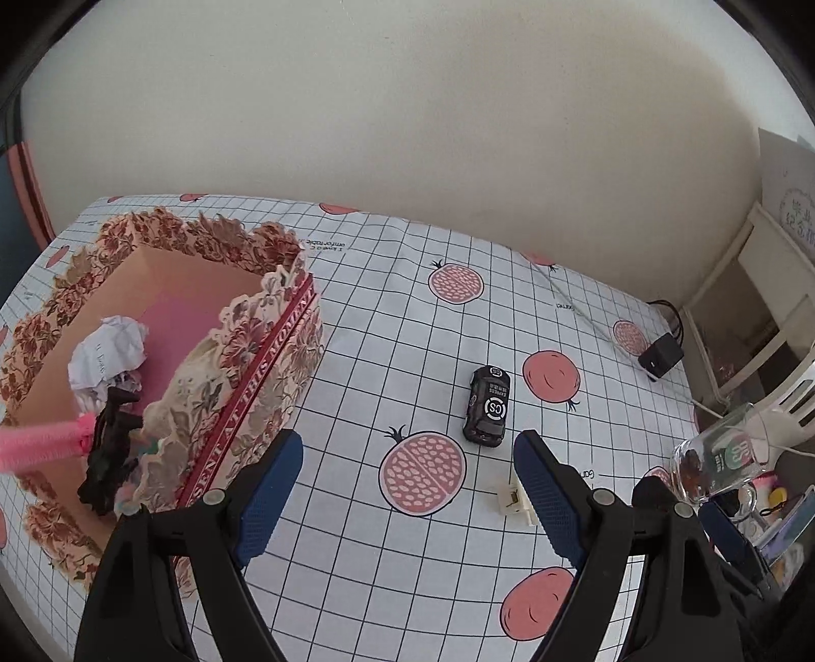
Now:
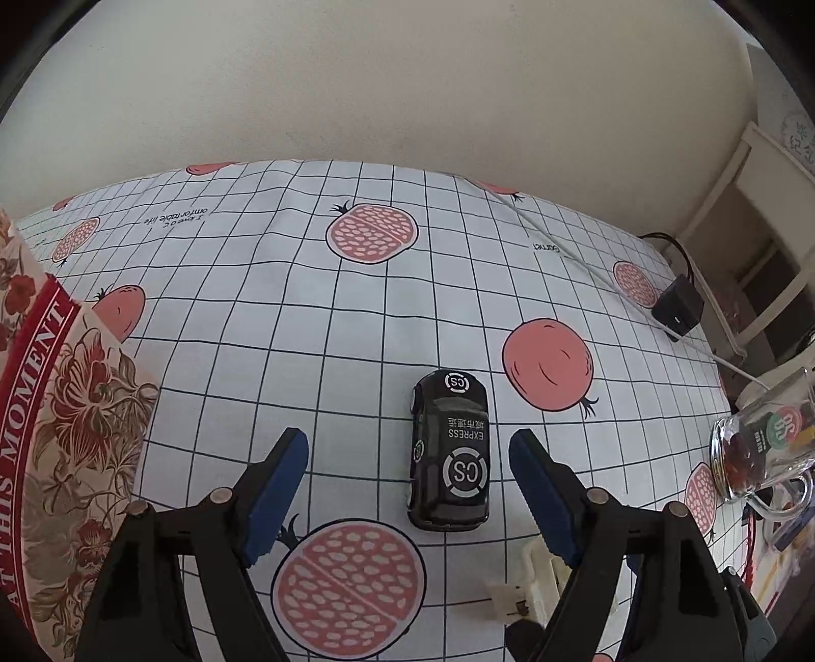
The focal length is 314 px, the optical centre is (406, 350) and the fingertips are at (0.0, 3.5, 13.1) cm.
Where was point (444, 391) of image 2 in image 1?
[489, 374]
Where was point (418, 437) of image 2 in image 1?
[473, 395]
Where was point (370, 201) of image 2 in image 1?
[455, 262]
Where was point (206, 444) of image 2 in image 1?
[355, 384]
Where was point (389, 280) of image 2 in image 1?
[464, 315]
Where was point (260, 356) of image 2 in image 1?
[390, 343]
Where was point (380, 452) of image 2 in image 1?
[451, 402]
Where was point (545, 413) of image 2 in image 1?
[543, 402]
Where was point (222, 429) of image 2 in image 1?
[366, 377]
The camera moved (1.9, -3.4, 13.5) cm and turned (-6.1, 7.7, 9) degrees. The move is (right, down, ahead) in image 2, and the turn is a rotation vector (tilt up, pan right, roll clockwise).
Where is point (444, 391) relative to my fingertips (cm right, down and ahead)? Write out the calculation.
Match in image 1: (489, 374)
Lens distortion: small
Without the rotation = (489, 374) rotated by (6.1, -7.7, -9) degrees = (445, 331)
Disparity in y = 331 − 391 = -60 px
Pixels from centre = 331 − 350 = -19 px
Depth = (focal length × move down − pixels from centre × move ahead) ÷ disparity = (314 × (-3.4) − (-19) × 13.5) ÷ (-60) = (-1067.6 − (-256.5)) ÷ (-60) = -811.1 ÷ (-60) = 13.5 cm
Right of the camera = (x − centre x) × depth ÷ focal length = (444 − 406) × 13.5 ÷ 314 = 1.6 cm
Down from the camera = (y − centre y) × depth ÷ focal length = (391 − 350) × 13.5 ÷ 314 = 1.8 cm
Offset = (right, down, depth) − fingertips = (1.6, 1.8, 13.5) − (0.0, 3.5, 13.1) = (1.6, -1.7, 0.4) cm
Is that point where the fingertips would close? maybe
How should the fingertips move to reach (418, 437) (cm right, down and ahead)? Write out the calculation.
Match in image 1: (473, 395)
Lens distortion: small
Without the rotation = (473, 395) rotated by (6.1, -7.7, -9) degrees = (433, 353)
Disparity in y = 353 − 437 = -84 px
Pixels from centre = 353 − 350 = 3 px
Depth = (focal length × move down − pixels from centre × move ahead) ÷ disparity = (314 × (-3.4) − 3 × 13.5) ÷ (-84) = (-1067.6 − 40.5) ÷ (-84) = -1108.1 ÷ (-84) = 13.2 cm
Right of the camera = (x − centre x) × depth ÷ focal length = (418 − 406) × 13.2 ÷ 314 = 0.5 cm
Down from the camera = (y − centre y) × depth ÷ focal length = (437 − 350) × 13.2 ÷ 314 = 3.7 cm
Offset = (right, down, depth) − fingertips = (0.5, 3.7, 13.2) − (0.0, 3.5, 13.1) = (0.5, 0.2, 0.1) cm
Is that point where the fingertips would close? yes
